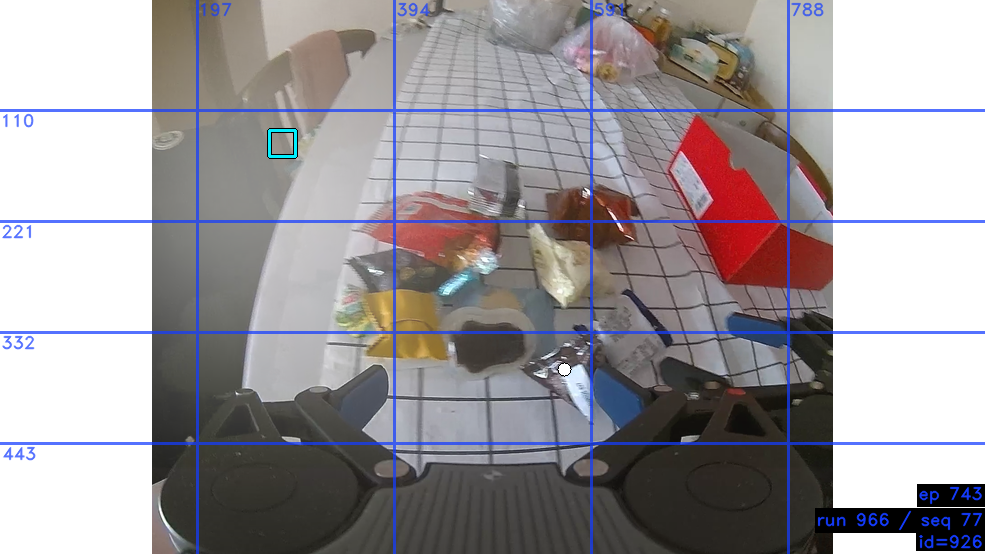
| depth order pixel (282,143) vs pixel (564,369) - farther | Pixel (282,143). |
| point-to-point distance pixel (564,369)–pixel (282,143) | 77.3 cm. |
